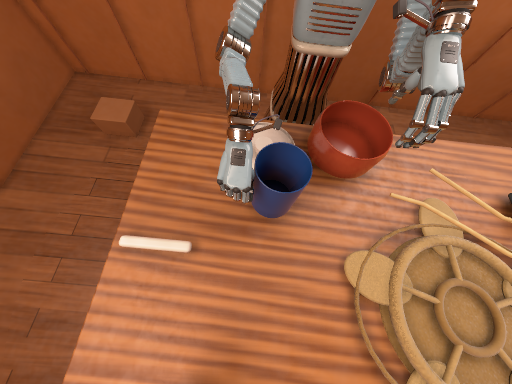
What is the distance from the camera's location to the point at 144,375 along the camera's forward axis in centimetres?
51.1

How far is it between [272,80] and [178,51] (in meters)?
0.81

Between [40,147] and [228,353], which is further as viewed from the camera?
[40,147]

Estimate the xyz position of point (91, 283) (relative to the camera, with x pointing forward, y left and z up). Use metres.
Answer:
(1.208, 0.999, -0.556)

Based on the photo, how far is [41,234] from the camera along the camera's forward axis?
1297mm

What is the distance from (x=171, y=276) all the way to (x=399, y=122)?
7.353 feet

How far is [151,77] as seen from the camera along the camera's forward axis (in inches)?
72.95

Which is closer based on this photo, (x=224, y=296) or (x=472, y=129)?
(x=224, y=296)

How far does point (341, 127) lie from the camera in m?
0.86

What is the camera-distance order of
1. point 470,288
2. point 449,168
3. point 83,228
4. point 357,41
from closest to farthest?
1. point 470,288
2. point 449,168
3. point 83,228
4. point 357,41

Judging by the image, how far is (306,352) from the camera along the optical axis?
0.55 m

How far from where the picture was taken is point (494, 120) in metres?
1.96

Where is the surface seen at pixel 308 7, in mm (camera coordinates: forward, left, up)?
(609, -161, 564)

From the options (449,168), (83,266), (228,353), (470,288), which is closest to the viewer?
(228,353)

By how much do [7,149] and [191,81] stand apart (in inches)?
56.77

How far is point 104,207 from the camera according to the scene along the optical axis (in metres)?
1.39

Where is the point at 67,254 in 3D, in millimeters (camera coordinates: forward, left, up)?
(1261, 1195, -396)

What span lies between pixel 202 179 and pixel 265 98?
145.1 cm

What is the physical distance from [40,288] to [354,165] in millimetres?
1818

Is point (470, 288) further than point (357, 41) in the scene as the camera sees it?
No

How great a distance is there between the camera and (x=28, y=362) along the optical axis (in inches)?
41.37

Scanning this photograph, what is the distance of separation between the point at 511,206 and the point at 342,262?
739mm

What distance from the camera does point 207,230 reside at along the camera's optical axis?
662 millimetres
